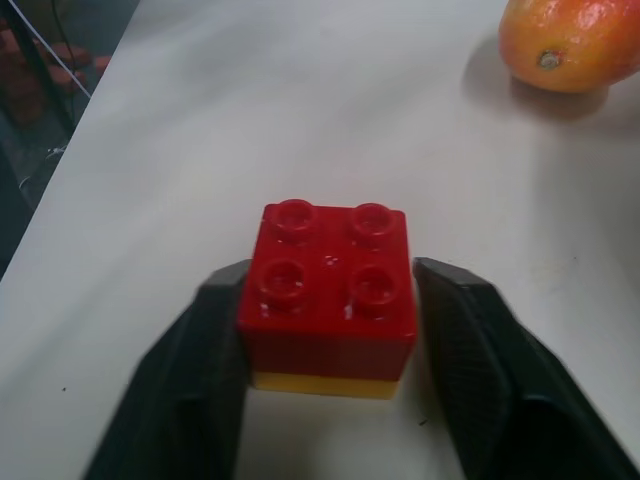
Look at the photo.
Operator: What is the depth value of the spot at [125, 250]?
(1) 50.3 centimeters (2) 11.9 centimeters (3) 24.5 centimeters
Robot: (2)
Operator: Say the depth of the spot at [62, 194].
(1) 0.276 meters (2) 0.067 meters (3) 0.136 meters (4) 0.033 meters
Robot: (3)
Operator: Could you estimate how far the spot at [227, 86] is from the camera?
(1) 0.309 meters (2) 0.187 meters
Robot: (2)
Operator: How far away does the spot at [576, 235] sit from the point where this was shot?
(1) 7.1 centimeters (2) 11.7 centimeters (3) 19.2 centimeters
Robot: (2)
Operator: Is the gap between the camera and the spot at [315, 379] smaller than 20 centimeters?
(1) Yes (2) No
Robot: (1)
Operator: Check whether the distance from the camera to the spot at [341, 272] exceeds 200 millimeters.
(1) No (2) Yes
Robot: (1)
